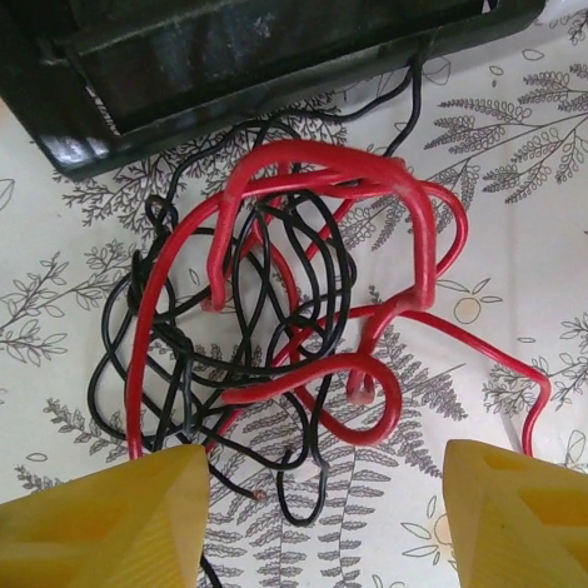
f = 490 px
Find the offset of the black tray at (224, 64) from the fingertip point, expressed in the gripper frame. [metres]
Answer:
Left 0.021 meters; up 0.070 meters; forward 0.044 meters.
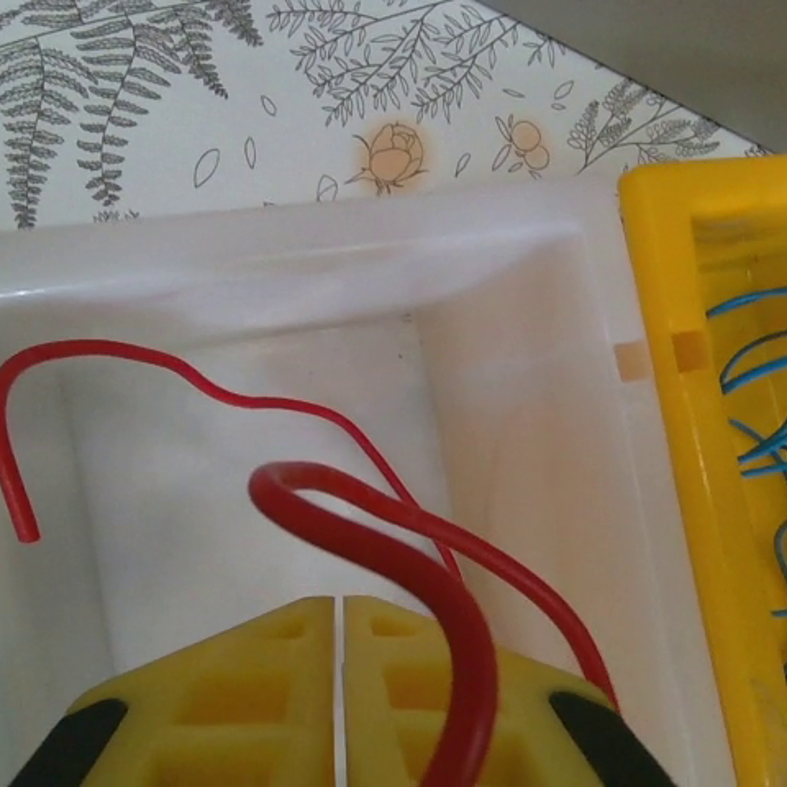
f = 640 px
Find the offset of the yellow bin at (656, 328) from the fingertip point, expressed in the gripper frame. [metres]
Answer:
Right 0.057 meters; up 0.033 meters; forward 0.037 meters.
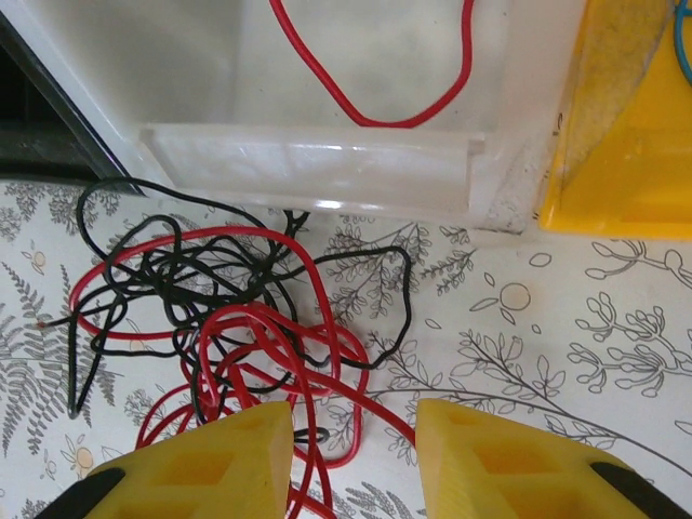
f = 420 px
Find the offset of the white tray at (314, 168) from the fingertip point, expressed in the gripper frame. [metres]
Answer:
Left 0.010 meters; up 0.046 meters; forward 0.042 meters.
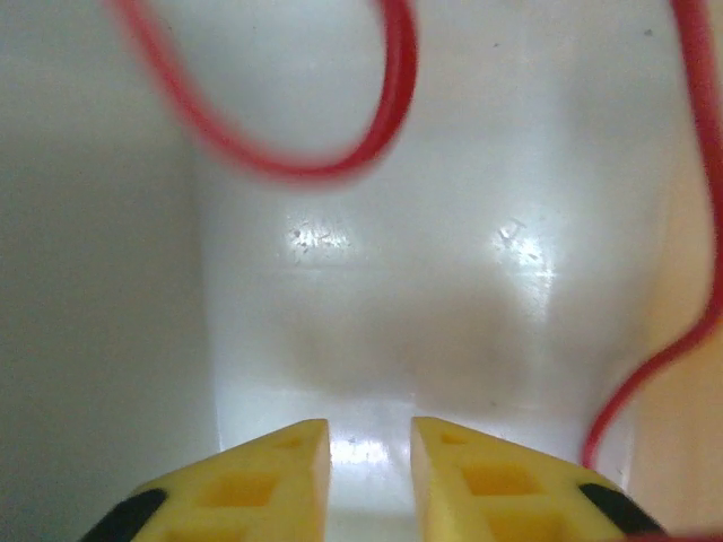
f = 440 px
Find the offset of the small white box at (363, 294) from the fingertip point, expressed in the gripper frame. [metres]
Answer:
Left 0.001 meters; up 0.026 meters; forward 0.017 meters.
